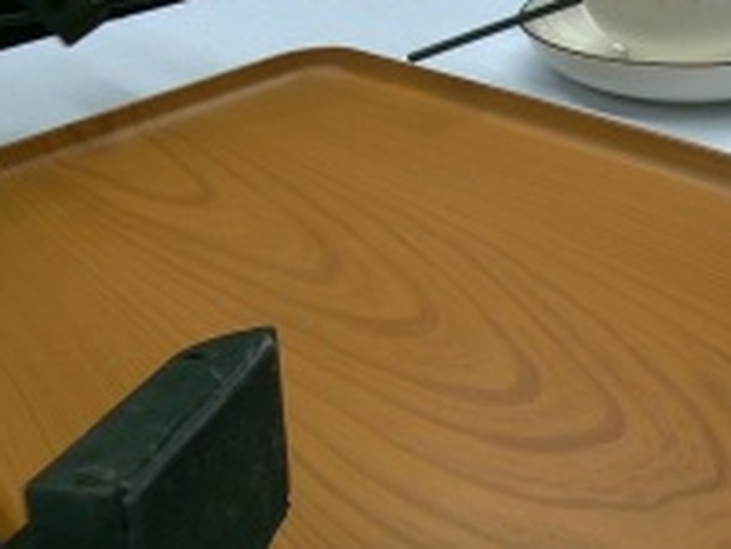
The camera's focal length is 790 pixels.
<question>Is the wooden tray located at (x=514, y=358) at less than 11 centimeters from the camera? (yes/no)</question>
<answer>no</answer>
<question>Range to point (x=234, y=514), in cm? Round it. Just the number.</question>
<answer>8</answer>
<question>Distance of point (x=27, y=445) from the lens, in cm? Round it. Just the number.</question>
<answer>24</answer>
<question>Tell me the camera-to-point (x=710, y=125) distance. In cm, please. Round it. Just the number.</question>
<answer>35</answer>
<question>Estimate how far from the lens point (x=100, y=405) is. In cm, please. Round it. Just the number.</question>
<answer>24</answer>
